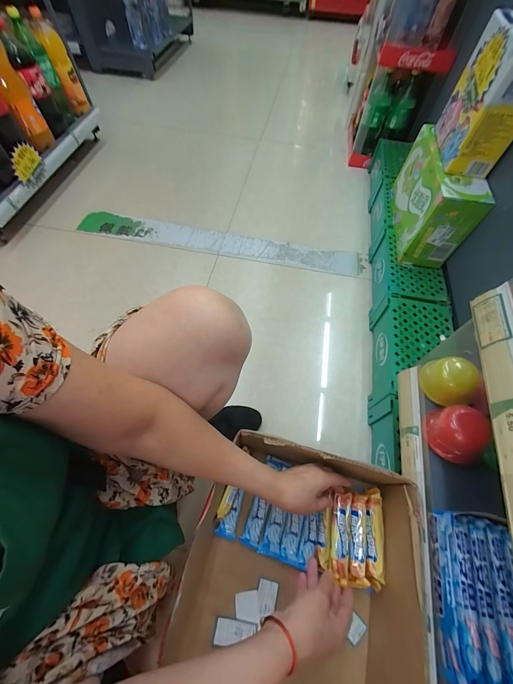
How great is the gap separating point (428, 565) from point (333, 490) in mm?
149

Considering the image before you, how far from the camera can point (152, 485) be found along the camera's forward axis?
1.297ft

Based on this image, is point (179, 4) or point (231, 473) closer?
point (231, 473)

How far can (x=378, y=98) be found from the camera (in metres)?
1.071

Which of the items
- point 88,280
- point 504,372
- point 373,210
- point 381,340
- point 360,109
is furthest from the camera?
point 360,109

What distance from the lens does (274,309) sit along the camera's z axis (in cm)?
84.2

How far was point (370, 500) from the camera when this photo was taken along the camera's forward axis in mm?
463

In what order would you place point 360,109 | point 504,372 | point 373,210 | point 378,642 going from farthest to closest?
1. point 360,109
2. point 373,210
3. point 378,642
4. point 504,372

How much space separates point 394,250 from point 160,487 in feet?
2.741

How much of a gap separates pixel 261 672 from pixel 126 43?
2666 millimetres

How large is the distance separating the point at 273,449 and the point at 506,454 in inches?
11.08

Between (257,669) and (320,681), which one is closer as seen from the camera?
(257,669)

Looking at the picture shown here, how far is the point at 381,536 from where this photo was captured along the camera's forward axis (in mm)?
440

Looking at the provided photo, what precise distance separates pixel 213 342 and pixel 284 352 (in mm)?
485

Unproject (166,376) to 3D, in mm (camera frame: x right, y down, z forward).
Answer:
(-100, 38, 310)

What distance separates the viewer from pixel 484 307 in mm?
349

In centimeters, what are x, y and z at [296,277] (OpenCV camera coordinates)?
(13.1, -21.2, 90.9)

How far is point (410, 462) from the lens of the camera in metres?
0.441

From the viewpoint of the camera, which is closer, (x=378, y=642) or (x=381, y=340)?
(x=378, y=642)

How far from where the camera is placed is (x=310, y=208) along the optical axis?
1.122 metres

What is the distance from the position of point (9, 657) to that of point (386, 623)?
457 mm

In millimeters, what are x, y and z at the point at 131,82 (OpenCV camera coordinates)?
(-617, -1283, 1379)

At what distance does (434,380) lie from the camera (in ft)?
1.518
